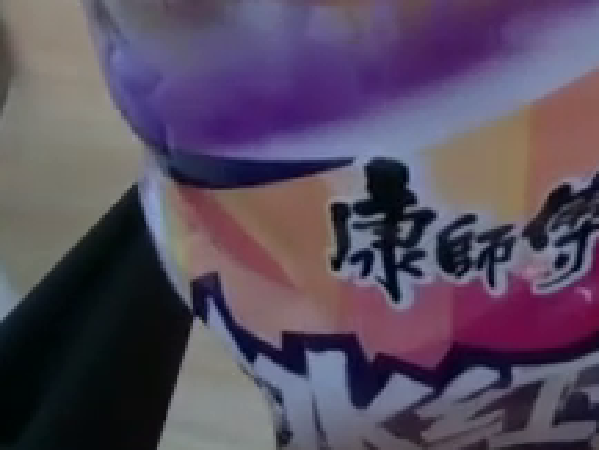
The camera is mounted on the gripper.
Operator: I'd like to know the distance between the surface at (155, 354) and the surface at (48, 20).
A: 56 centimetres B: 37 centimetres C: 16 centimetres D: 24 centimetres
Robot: B
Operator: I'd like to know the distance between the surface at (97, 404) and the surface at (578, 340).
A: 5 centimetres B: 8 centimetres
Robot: A
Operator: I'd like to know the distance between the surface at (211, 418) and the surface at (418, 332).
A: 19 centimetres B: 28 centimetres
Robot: A
